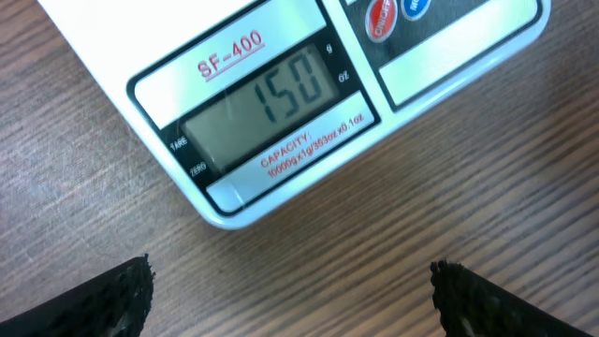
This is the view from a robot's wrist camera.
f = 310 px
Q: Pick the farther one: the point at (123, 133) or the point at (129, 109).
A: The point at (123, 133).
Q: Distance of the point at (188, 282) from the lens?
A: 12.9 cm.
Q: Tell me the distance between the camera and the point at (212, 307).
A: 13.2 cm.
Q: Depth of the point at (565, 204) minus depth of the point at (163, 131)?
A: 4.7 cm.
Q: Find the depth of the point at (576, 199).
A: 14.6 cm.
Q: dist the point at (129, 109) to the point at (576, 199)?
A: 19.8 cm.
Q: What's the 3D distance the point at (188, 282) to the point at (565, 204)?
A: 18.0 cm.
